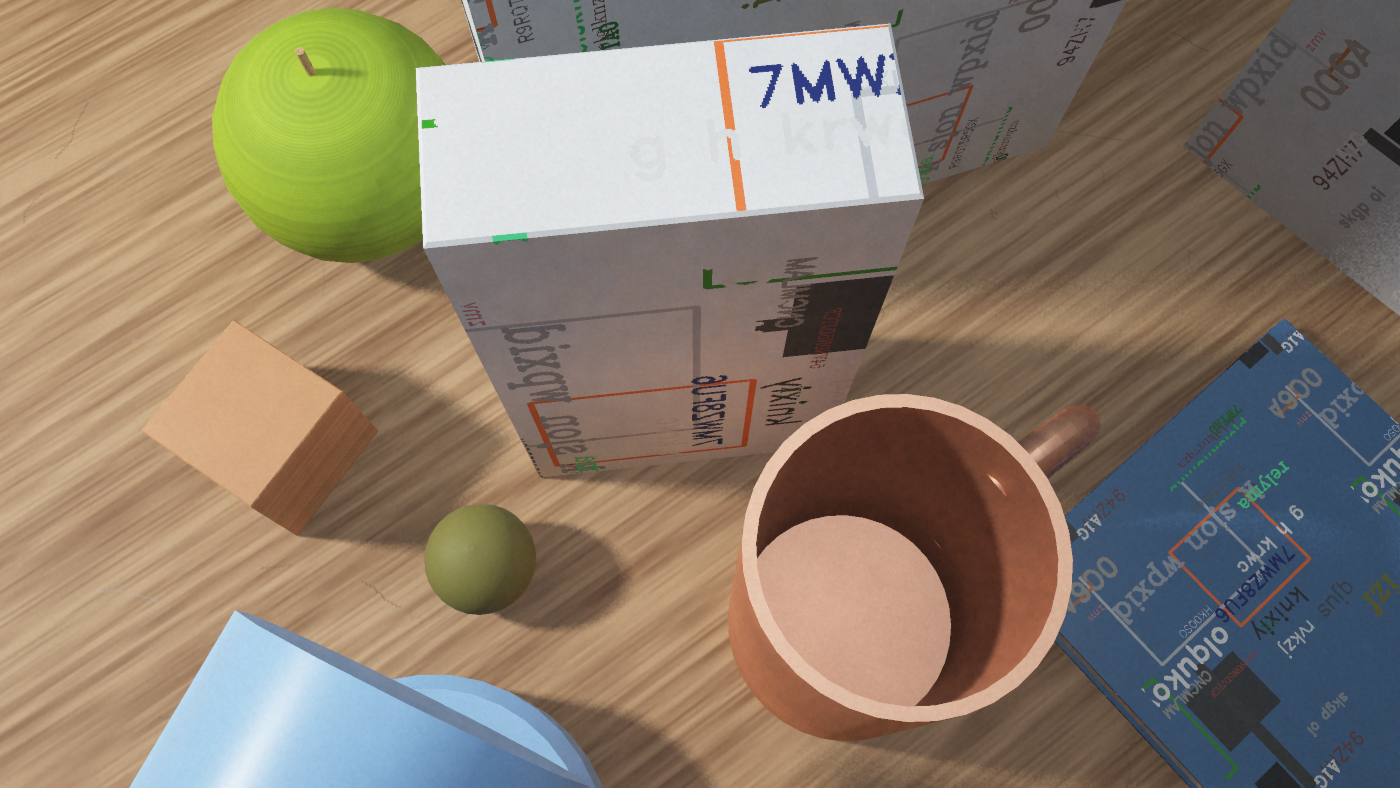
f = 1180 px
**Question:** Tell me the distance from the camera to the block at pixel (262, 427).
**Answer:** 33.1 cm

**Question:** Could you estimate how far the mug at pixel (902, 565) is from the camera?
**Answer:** 35.5 cm

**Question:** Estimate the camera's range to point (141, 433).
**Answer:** 37.2 cm

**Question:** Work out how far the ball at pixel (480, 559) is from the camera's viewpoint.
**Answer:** 32.8 cm

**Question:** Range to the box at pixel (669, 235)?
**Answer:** 21.6 cm

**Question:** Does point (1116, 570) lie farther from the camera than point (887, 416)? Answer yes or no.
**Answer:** Yes

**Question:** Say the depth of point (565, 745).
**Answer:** 31.2 cm

